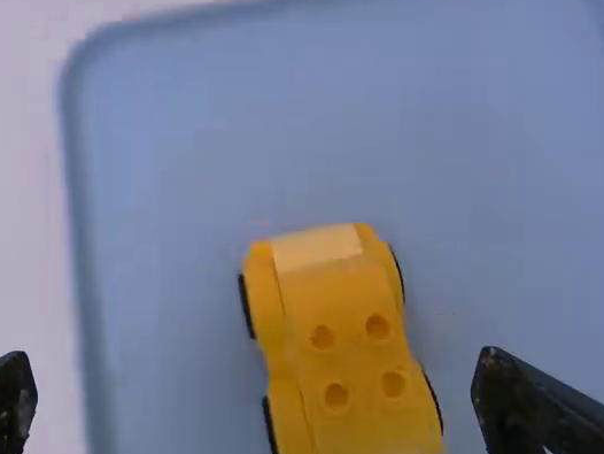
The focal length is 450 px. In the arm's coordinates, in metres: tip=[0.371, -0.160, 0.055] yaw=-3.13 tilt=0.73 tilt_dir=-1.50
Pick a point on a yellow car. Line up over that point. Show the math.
Yellow car: at (350, 325)
Where the gripper would land: (265, 360)
Error right in the picture ~ 0.027 m
Error up in the picture ~ 0.011 m
Picture right, in the arm's axes = (cos(yaw), sin(yaw)) = (cos(-3.13), sin(-3.13)) = (-1.000, -0.012)
Picture up, in the arm's axes = (-sin(yaw), cos(yaw)) = (0.012, -1.000)
Move = error right * picture right + error up * picture up = 0.027 * (-1.000, -0.012) + 0.011 * (0.012, -1.000) = (-0.027, -0.011) m
New position = tip + move = (0.371, -0.160) + (-0.027, -0.011) = (0.344, -0.171) m
Length of the move = sqrt((-0.027)**2 + (-0.011)**2) = 0.029 m
Lined up before the move (within 0.02 m)? 0.029 >= 0.02, so no
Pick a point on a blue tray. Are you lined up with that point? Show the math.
Blue tray: at (159, 169)
Where the gripper would land: (265, 360)
Error right in the picture ~ -0.048 m
Error up in the picture ~ 0.083 m
Picture right, in the arm's axes = (cos(yaw), sin(yaw)) = (cos(-3.13), sin(-3.13)) = (-1.000, -0.012)
Picture up, in the arm's axes = (-sin(yaw), cos(yaw)) = (0.012, -1.000)
Move = error right * picture right + error up * picture up = -0.048 * (-1.000, -0.012) + 0.083 * (0.012, -1.000) = (0.049, -0.082) m
New position = tip + move = (0.371, -0.160) + (0.049, -0.082) = (0.420, -0.242) m
Length of the move = sqrt(0.049**2 + (-0.082)**2) = 0.096 m
Lined up (within 0.02 m)? 0.096 >= 0.02, so no
